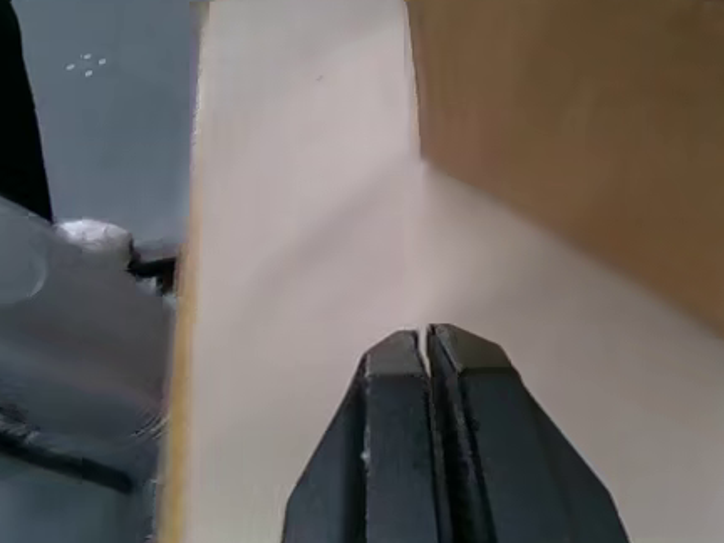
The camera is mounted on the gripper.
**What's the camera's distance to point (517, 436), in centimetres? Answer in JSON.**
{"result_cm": 6.7}

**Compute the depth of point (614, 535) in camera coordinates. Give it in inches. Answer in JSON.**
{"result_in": 2.4}

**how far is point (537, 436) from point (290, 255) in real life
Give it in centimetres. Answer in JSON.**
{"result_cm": 10.1}

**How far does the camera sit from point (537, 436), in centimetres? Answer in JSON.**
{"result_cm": 6.8}

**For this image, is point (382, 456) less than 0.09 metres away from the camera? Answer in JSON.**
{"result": true}

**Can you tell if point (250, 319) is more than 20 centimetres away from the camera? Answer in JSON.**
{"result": false}

